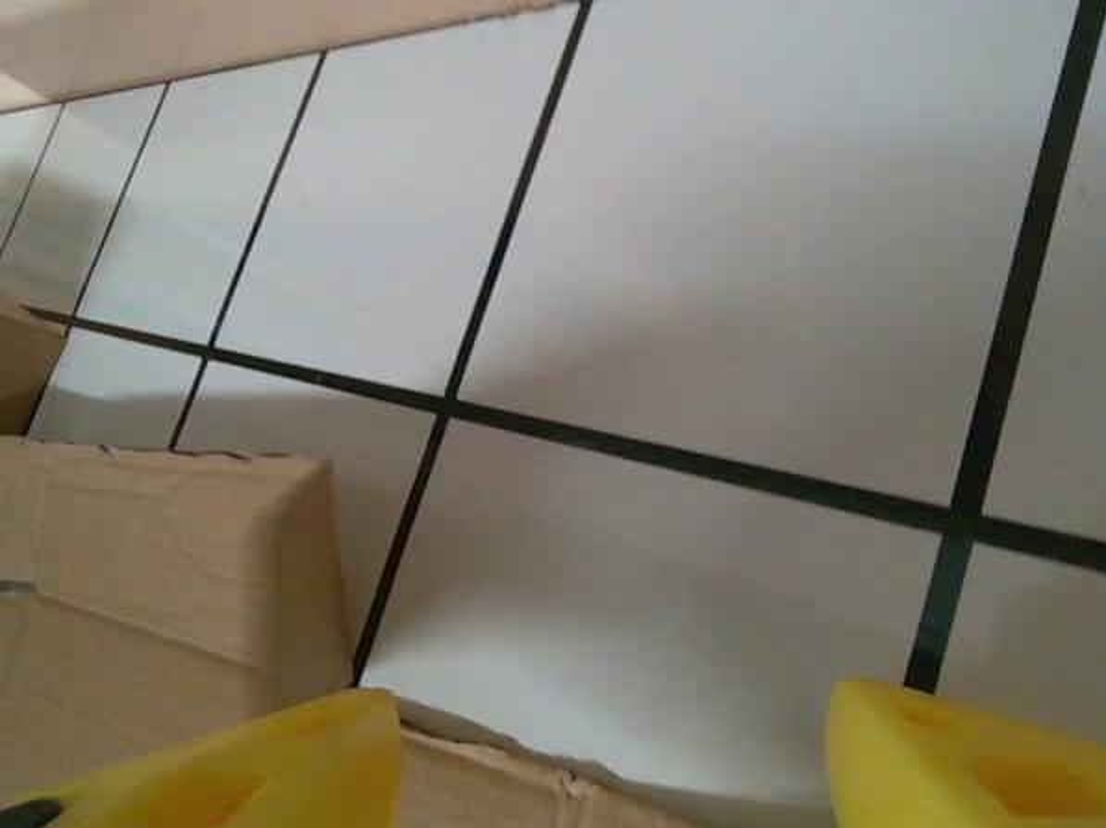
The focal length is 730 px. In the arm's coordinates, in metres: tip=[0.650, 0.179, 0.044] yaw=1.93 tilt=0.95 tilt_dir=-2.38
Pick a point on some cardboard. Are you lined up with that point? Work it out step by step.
Cardboard: pixel (30, 343)
Going straight down, the gripper lands at: (677, 725)
Offset right in the image ≈ -0.234 m
Offset up in the image ≈ 0.131 m
Image right, in the arm's axes = (cos(yaw), sin(yaw)) = (cos(1.93), sin(1.93)) = (-0.352, 0.936)
Image up, in the arm's axes = (-sin(yaw), cos(yaw)) = (-0.936, -0.352)
Move = offset right × image right + offset up × image up = -0.234 × (-0.352, 0.936) + 0.131 × (-0.936, -0.352) = (-0.040, -0.265) m
New position = tip + move = (0.650, 0.179) + (-0.040, -0.265) = (0.610, -0.086) m
Distance to move = √((-0.040)² + (-0.265)²) = 0.268 m
Lined up (within 0.02 m)? 0.268 ≥ 0.02, so no
